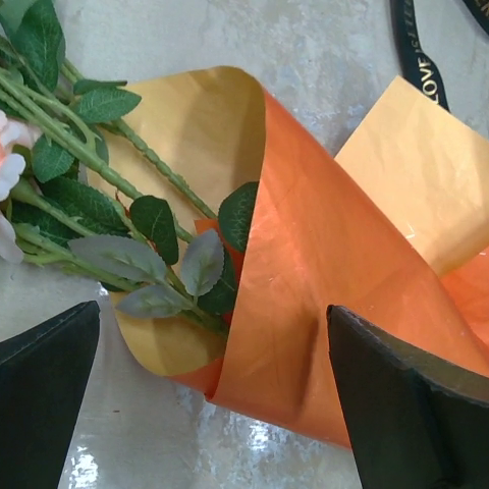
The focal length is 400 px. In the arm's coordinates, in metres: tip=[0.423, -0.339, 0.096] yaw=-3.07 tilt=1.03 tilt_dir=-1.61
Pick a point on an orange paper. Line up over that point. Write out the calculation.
Orange paper: at (343, 234)
Going straight down, the gripper lands at: (201, 313)
Error right in the image ≈ 0.058 m
Error up in the image ≈ 0.034 m
Image right, in the arm's axes = (cos(yaw), sin(yaw)) = (cos(-3.07), sin(-3.07)) = (-0.997, -0.072)
Image up, in the arm's axes = (-sin(yaw), cos(yaw)) = (0.072, -0.997)
Move = error right · image right + error up · image up = 0.058 · (-0.997, -0.072) + 0.034 · (0.072, -0.997) = (-0.055, -0.038) m
Goal = tip + move = (0.423, -0.339) + (-0.055, -0.038) = (0.368, -0.377) m
Distance to move = √((-0.055)² + (-0.038)²) = 0.067 m
Lined up before moving (within 0.02 m)? 0.067 ≥ 0.02, so no
